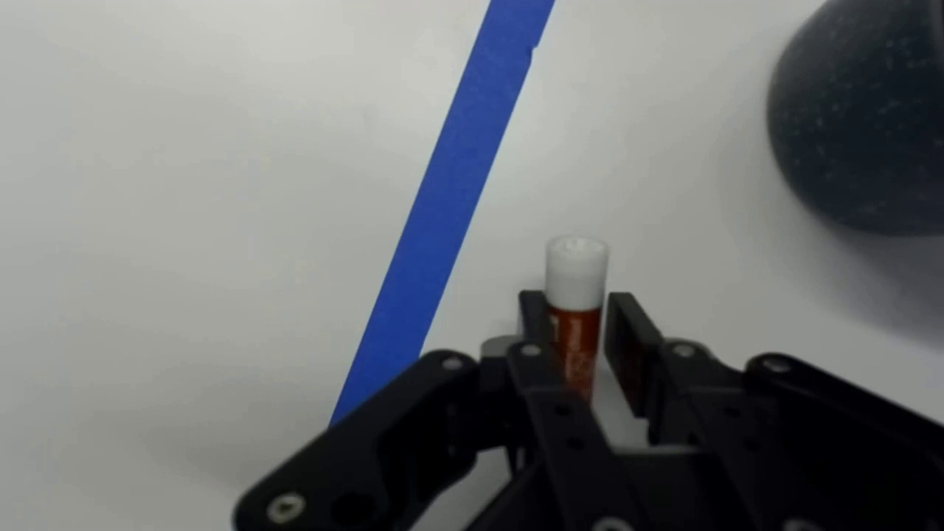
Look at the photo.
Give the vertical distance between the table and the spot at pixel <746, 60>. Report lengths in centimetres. 0.0 cm
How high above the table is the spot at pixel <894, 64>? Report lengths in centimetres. 7.0 cm
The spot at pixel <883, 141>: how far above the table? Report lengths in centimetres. 5.6 cm
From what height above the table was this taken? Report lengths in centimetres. 21.0 cm
